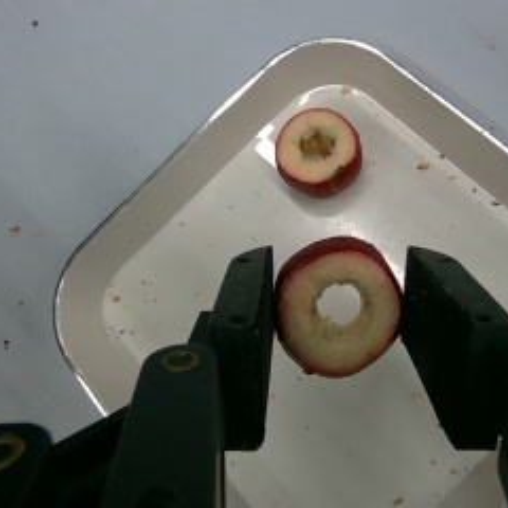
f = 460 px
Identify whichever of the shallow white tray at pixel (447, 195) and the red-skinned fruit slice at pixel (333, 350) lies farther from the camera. shallow white tray
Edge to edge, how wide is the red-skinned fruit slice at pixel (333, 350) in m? 0.022
